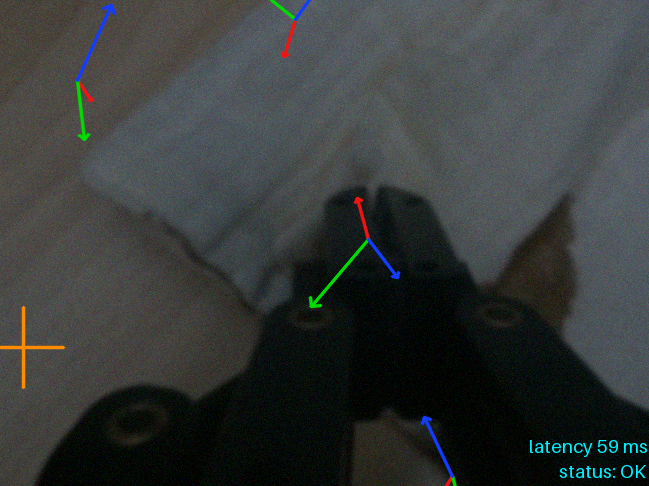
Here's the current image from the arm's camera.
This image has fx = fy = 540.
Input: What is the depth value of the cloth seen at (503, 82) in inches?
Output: 4.5 in
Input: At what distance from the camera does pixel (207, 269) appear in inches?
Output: 4.4 in
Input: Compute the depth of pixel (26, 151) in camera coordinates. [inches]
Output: 4.8 in
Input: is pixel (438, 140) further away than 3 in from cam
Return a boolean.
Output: True
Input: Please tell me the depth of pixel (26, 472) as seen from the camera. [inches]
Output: 4.0 in
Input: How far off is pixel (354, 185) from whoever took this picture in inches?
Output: 4.3 in
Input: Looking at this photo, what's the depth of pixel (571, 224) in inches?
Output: 4.1 in
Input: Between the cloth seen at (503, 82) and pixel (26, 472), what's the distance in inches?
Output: 4.9 in
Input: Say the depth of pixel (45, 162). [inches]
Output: 4.7 in
